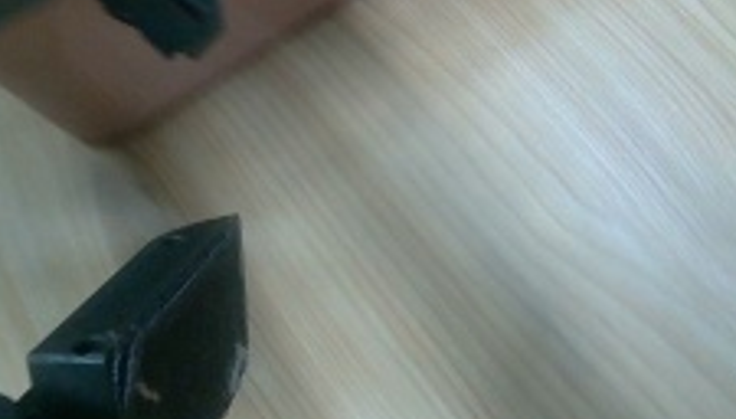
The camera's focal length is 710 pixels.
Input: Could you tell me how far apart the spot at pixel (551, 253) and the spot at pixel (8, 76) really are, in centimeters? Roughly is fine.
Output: 18
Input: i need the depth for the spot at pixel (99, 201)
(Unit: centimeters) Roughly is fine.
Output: 27
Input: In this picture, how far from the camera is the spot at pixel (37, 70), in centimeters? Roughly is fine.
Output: 24
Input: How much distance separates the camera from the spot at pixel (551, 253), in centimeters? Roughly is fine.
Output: 22
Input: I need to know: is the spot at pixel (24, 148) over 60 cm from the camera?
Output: No.
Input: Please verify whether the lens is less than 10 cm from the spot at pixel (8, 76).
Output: No.
